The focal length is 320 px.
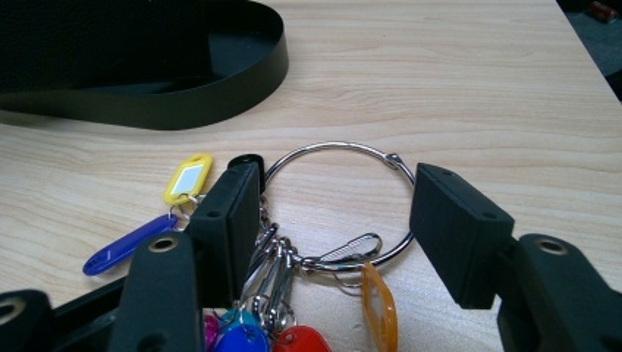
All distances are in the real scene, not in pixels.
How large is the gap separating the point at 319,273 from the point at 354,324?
26mm

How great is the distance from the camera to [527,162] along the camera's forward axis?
175 millimetres

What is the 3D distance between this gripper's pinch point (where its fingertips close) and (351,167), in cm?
7.4

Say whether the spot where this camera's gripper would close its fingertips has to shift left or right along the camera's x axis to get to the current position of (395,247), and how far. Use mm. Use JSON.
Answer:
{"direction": "right", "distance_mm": 28}

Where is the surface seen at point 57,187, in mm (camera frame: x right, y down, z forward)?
(-156, 7, 196)

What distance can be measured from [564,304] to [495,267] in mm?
21

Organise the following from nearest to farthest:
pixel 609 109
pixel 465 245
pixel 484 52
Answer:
pixel 465 245 → pixel 609 109 → pixel 484 52

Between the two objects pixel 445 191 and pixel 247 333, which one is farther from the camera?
pixel 247 333

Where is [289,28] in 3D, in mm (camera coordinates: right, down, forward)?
(-21, -148, 320)

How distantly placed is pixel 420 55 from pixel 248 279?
0.735 ft

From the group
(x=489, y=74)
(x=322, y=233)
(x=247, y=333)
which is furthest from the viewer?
(x=489, y=74)

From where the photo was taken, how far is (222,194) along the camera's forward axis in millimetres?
83

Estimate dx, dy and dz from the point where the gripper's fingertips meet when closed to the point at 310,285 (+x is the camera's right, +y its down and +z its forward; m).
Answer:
(-0.009, 0.042, 0.027)

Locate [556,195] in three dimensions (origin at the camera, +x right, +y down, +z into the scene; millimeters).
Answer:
(124, 10, 159)

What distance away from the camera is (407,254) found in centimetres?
14.6

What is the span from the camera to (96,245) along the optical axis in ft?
0.54

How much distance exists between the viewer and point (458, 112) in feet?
0.69

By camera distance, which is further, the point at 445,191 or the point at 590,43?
the point at 590,43

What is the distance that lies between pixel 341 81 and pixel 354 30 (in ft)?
0.30

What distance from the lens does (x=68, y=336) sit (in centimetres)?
6.0

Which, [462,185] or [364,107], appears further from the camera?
[364,107]

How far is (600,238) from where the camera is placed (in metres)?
0.14

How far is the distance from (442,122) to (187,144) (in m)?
0.17

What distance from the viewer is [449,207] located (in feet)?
0.27

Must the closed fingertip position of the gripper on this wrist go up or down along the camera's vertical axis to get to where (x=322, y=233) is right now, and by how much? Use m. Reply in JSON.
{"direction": "down", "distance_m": 0.022}

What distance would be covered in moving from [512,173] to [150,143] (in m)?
0.22

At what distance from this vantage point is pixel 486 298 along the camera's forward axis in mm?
77
